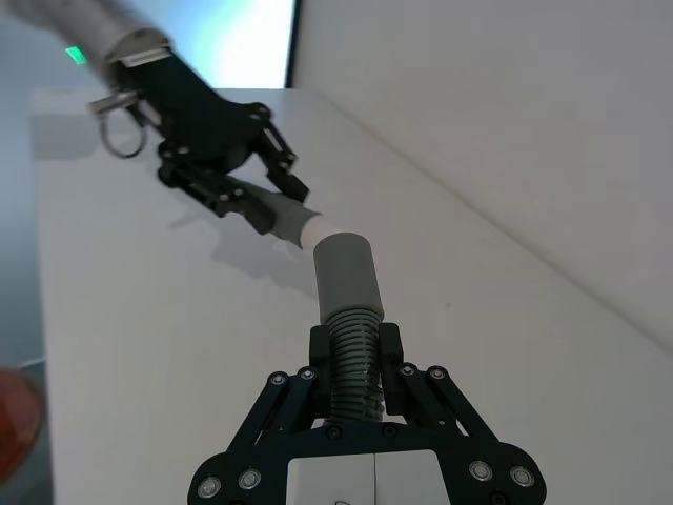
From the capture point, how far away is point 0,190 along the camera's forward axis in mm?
847

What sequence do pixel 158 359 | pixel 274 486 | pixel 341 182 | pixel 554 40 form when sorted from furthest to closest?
pixel 341 182
pixel 554 40
pixel 158 359
pixel 274 486

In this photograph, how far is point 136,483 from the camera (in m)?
0.244

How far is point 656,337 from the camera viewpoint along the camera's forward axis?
0.399 meters

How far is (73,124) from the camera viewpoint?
0.563 meters

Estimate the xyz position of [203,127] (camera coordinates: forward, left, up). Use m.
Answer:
(0.252, 0.083, 0.076)

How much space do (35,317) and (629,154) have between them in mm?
1314

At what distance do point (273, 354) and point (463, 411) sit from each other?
215 mm

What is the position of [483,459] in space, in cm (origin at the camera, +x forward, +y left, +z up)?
(10.9, -3.8, -5.5)

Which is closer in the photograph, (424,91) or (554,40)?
(554,40)

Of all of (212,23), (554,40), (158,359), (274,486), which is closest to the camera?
(274,486)

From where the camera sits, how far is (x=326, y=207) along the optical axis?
0.481 metres

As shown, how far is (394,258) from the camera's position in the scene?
1.386 ft

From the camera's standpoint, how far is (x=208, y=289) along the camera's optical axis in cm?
36.7

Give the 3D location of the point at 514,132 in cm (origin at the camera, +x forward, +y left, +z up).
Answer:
(46.7, -20.0, 13.7)

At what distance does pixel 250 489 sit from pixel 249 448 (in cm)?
1.3

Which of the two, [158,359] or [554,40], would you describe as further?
[554,40]

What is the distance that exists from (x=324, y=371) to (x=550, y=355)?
0.905 ft

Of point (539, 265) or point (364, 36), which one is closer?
point (539, 265)

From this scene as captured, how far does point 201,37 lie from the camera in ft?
2.892

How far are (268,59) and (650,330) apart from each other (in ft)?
2.899

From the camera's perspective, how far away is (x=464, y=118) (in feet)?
1.713

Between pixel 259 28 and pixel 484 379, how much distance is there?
0.857m
